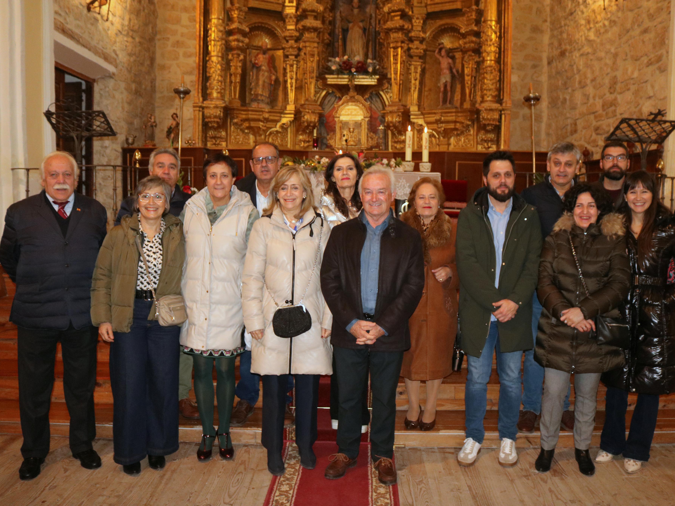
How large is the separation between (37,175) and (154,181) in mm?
3507

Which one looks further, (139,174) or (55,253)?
(139,174)

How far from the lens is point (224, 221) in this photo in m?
2.92

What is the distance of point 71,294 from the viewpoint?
2928 millimetres

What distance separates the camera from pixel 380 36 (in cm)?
968

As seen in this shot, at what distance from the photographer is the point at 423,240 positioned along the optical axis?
3.10 meters

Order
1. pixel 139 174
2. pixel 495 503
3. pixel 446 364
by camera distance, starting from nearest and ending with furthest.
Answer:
pixel 495 503 < pixel 446 364 < pixel 139 174

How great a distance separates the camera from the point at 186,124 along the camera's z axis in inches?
405

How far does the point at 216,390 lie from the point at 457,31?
8332 millimetres

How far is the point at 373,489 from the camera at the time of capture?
9.17 feet

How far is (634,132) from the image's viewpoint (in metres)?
4.45

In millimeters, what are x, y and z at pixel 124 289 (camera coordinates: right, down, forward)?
(-1061, 181, 2771)

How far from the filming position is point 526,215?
300 cm

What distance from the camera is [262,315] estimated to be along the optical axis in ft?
9.16

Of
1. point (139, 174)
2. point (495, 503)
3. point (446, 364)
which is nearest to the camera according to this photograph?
point (495, 503)

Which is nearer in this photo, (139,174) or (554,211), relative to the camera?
(554,211)

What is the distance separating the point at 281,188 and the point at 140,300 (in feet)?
3.02

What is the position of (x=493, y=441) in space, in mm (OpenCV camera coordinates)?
(950, 1145, 3316)

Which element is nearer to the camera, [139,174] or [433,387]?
[433,387]

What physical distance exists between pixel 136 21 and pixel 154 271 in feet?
26.0

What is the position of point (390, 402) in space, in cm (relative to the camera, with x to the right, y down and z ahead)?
(28, 78, 284)

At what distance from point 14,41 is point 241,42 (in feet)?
14.6

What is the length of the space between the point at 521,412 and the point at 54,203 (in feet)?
9.95
